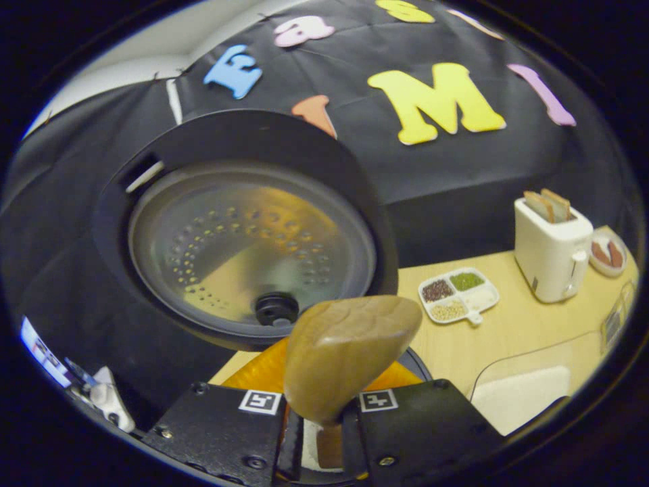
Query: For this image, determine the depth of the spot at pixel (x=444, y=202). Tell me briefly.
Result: The spot at pixel (x=444, y=202) sits 563 mm from the camera.
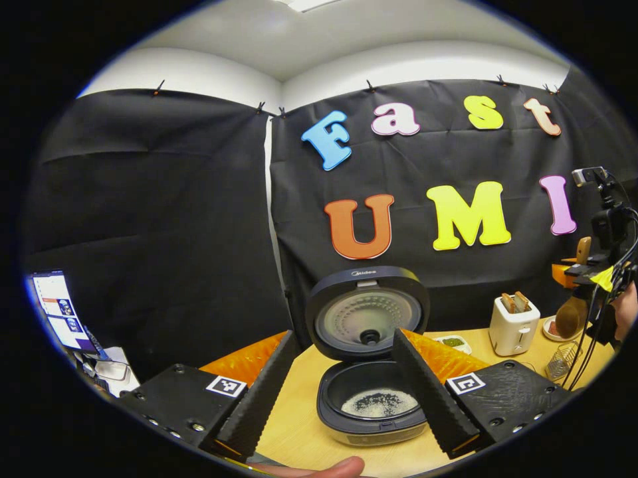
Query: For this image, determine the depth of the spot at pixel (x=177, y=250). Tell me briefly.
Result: The spot at pixel (x=177, y=250) sits 689 mm from the camera.
